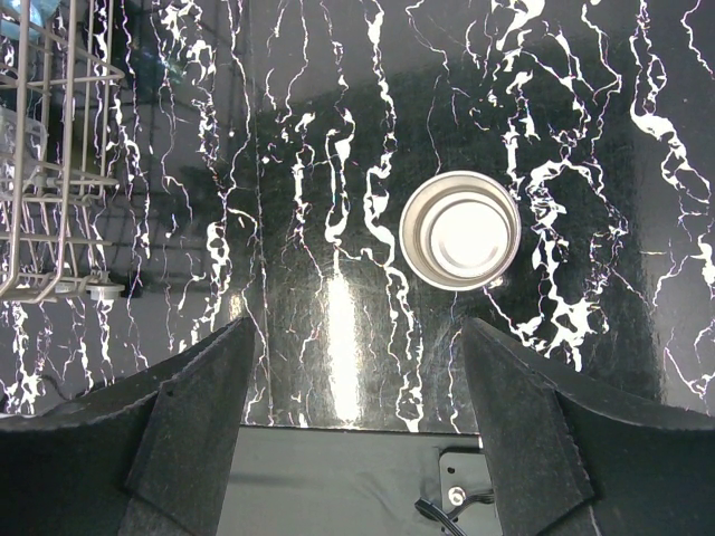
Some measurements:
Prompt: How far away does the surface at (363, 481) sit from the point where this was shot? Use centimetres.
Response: ~39.0 cm

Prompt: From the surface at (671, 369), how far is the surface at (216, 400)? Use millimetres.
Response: ~337 mm

